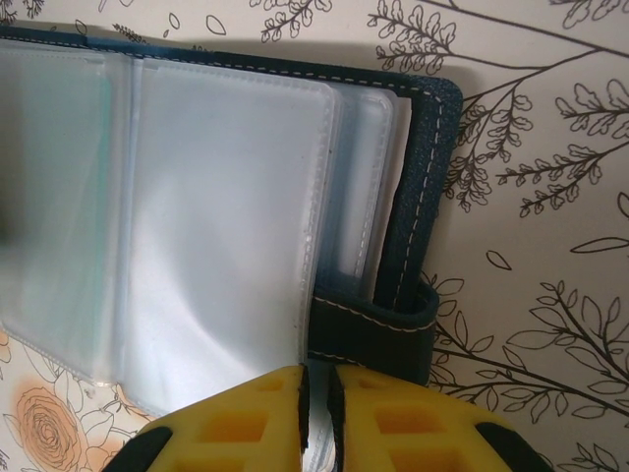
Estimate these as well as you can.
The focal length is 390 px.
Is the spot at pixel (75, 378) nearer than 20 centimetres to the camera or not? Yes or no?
yes
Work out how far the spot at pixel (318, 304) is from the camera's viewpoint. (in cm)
8.0 centimetres from the camera.
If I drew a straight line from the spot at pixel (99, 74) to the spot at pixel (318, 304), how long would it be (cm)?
Estimated: 8.1 centimetres.
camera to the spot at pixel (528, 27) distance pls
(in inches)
About 2.8 inches from the camera.
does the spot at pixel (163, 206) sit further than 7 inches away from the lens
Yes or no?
no
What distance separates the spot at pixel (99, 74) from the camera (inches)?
Its depth is about 3.8 inches.
